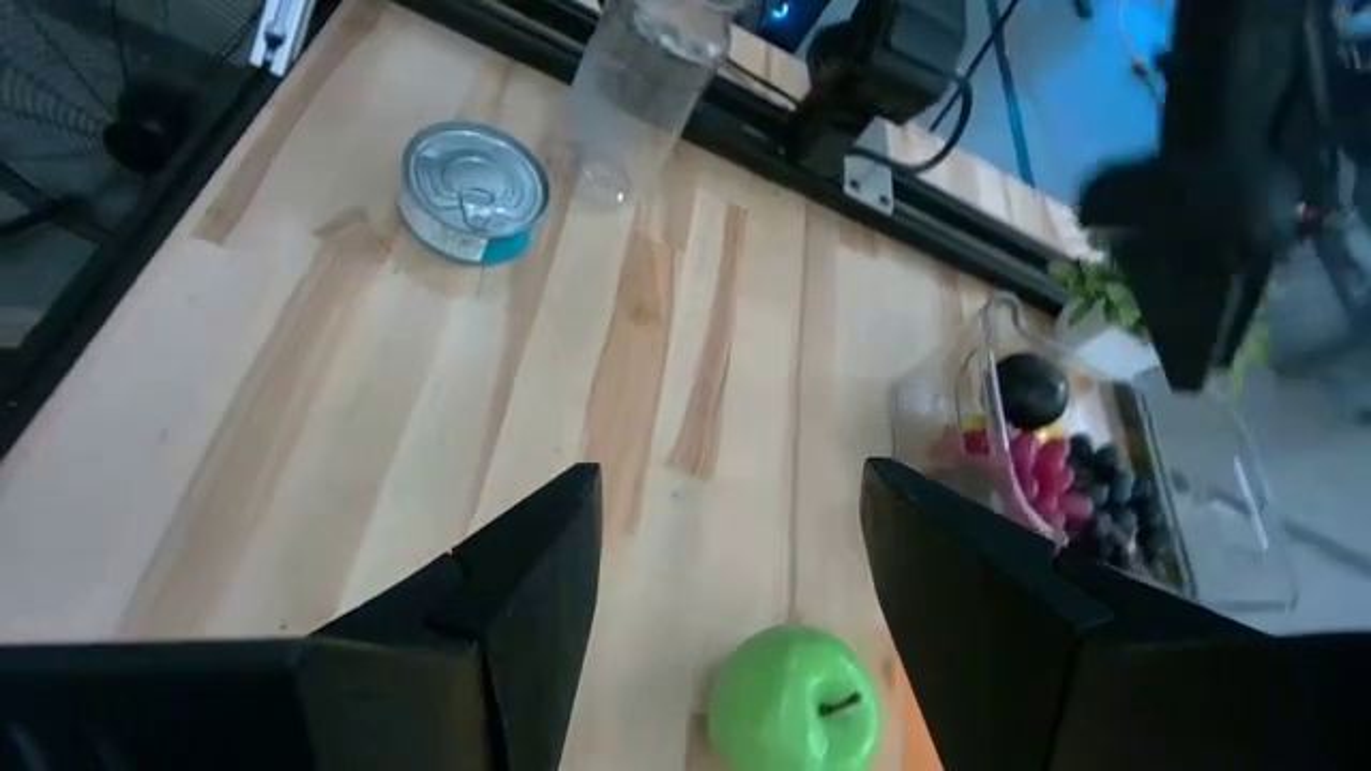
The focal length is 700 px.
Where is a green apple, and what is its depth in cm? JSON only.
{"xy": [793, 697], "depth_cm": 31.0}
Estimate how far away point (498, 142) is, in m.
0.428
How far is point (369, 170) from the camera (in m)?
0.417
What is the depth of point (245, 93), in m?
0.405
